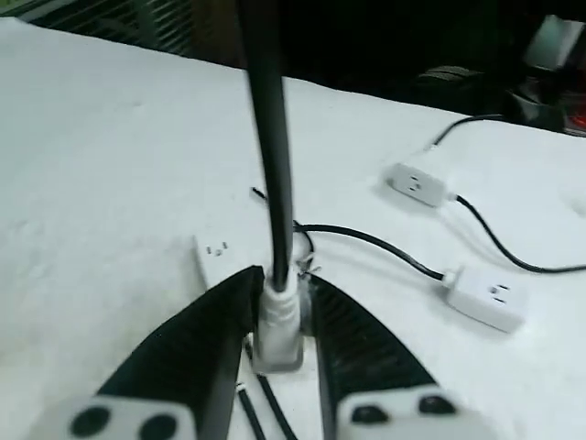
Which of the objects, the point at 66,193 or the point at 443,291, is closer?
the point at 443,291

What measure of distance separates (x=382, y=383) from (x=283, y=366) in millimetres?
46

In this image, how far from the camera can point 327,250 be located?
32.9 centimetres

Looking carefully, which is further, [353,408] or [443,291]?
[443,291]

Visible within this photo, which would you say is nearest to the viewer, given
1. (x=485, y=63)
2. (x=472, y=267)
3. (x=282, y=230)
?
(x=282, y=230)

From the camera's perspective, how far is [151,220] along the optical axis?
358 mm

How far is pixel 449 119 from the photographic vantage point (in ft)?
1.485

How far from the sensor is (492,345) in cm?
27.2

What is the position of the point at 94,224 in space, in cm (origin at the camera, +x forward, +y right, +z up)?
(35.6, -16.4, -0.8)

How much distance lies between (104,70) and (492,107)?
0.572m

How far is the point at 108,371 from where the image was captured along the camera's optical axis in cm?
26.3

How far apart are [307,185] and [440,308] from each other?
0.157 metres

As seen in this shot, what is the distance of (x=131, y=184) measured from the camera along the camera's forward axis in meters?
0.391

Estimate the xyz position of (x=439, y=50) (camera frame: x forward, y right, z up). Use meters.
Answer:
(0.588, 0.212, 0.231)

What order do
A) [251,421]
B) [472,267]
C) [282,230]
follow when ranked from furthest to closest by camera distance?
[472,267]
[251,421]
[282,230]

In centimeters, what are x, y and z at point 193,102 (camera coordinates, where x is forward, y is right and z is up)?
(49.2, -11.1, 13.3)

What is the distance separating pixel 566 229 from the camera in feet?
1.123

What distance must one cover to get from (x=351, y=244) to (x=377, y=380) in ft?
0.823

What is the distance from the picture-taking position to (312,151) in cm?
41.8

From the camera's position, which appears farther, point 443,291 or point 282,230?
point 443,291

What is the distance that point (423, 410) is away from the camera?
0.247ft

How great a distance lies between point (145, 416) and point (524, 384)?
0.257 meters

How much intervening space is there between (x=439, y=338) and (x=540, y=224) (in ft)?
0.491
